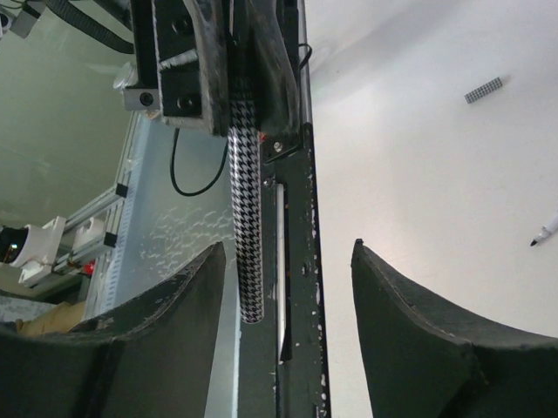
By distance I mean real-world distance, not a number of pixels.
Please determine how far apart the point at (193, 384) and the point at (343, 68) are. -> 51.4 cm
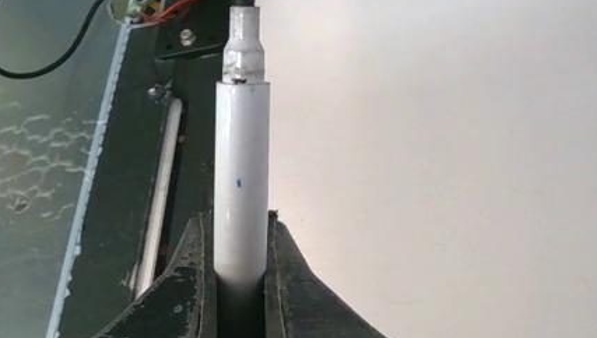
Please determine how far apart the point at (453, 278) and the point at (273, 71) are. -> 21.5 cm
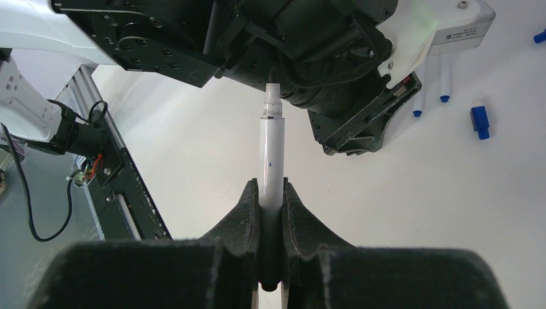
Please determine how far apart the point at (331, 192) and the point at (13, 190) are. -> 84.6 cm
